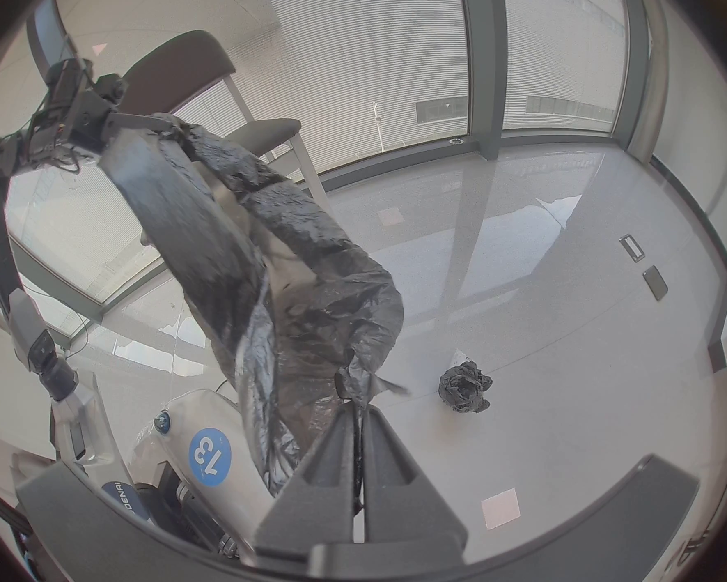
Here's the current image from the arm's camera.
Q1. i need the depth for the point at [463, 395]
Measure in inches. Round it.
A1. 12 inches.

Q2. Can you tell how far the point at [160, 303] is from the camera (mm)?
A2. 831 millimetres.

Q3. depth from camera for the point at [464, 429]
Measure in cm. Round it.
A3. 40 centimetres.

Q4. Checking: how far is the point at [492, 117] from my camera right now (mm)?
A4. 659 millimetres.

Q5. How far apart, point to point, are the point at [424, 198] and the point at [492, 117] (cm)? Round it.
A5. 50 centimetres.

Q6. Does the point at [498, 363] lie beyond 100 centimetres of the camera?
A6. No.

